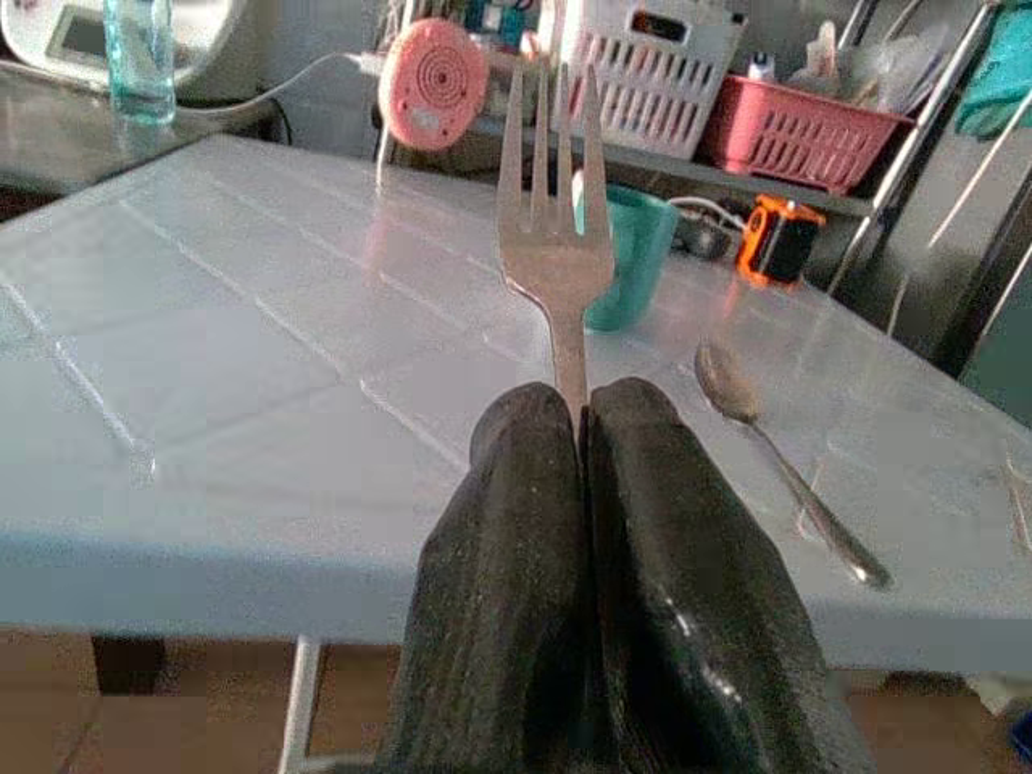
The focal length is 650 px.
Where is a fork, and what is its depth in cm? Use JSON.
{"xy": [560, 266], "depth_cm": 12.9}
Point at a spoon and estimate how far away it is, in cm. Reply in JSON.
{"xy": [726, 386], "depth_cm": 40.0}
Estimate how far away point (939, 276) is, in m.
0.909
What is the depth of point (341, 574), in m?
0.223
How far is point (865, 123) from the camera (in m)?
0.919
